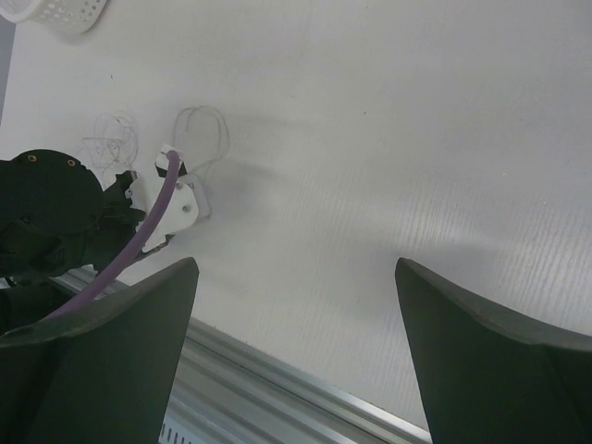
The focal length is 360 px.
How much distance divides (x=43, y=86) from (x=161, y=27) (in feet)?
0.900

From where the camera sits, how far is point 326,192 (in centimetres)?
35.4

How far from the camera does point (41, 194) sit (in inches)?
8.67

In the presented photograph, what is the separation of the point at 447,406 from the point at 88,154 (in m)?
0.575

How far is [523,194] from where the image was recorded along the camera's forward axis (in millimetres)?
278

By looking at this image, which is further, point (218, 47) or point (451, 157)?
point (218, 47)

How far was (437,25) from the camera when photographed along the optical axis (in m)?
0.311

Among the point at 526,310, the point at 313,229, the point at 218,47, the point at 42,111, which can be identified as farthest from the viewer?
the point at 42,111

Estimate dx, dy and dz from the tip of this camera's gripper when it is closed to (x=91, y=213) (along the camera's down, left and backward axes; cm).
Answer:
(-2.7, 13.7, -9.2)

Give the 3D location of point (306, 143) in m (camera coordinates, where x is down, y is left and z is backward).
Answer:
(-0.084, -0.010, -0.365)

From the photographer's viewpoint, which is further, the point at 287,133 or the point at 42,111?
the point at 42,111

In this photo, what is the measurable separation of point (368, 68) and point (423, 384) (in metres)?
0.298

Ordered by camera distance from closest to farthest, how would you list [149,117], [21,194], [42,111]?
[21,194], [149,117], [42,111]

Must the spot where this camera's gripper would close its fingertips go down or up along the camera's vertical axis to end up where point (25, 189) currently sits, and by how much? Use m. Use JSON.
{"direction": "up", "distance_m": 0.040}

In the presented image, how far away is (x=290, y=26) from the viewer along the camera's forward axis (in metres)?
0.378

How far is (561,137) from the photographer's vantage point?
0.268m

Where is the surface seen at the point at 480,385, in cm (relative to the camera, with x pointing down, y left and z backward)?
(3.6, -4.1, -8.1)

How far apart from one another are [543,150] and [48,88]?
2.261 ft

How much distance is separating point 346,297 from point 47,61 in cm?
61.7

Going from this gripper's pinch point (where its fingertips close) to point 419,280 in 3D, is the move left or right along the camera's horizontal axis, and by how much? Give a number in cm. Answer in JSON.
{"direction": "right", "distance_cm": 4.3}

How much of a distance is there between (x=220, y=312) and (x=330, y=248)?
153 mm

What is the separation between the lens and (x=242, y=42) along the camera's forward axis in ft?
1.331

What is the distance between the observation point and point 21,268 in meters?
0.255

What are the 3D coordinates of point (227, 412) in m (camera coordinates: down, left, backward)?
(0.206, 0.078, -0.398)

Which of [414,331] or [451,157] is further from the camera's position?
[451,157]

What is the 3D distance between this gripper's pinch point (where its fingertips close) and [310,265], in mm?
211

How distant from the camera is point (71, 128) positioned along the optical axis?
0.549 meters
